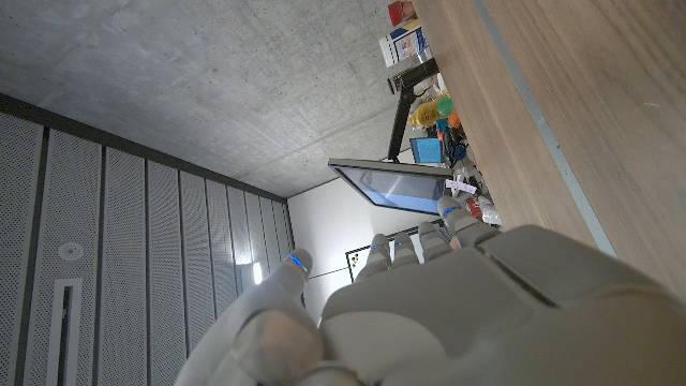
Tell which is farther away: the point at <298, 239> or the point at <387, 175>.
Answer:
The point at <298, 239>
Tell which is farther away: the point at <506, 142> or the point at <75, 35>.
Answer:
The point at <75, 35>
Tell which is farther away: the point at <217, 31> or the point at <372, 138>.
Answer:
The point at <372, 138>
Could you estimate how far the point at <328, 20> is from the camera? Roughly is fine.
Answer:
Approx. 1.03m
